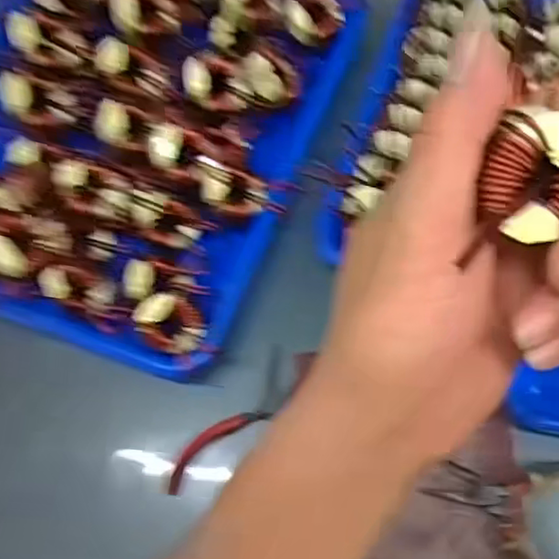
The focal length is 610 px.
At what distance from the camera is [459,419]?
0.211 metres

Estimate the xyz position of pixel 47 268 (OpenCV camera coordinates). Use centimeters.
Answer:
(-14.4, -0.2, 44.1)

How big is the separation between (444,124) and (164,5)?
38.3 centimetres

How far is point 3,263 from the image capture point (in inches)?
17.02

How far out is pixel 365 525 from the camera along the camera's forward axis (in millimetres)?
226

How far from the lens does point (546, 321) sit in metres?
0.191

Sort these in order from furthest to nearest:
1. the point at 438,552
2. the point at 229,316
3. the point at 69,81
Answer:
the point at 69,81 → the point at 229,316 → the point at 438,552

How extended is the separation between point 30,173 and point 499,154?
34.9 centimetres

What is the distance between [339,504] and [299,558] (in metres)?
0.033

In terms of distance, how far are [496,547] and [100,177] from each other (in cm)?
35.8

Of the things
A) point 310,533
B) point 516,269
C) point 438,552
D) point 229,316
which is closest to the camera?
point 516,269

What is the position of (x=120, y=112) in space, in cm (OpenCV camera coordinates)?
(-9.8, -10.4, 45.8)

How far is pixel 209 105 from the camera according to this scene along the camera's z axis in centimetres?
47.0

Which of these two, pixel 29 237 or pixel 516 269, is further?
pixel 29 237

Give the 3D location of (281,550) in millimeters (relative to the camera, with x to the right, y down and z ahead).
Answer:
(0, 106, 229)

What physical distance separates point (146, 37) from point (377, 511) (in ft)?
1.303

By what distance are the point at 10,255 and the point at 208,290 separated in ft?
0.393

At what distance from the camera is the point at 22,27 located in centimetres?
49.6

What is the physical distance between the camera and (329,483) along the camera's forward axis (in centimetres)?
20.9

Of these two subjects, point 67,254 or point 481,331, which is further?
point 67,254

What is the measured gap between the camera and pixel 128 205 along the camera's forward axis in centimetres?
45.3

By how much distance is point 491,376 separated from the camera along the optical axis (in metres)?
0.214

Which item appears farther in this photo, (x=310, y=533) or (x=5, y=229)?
(x=5, y=229)
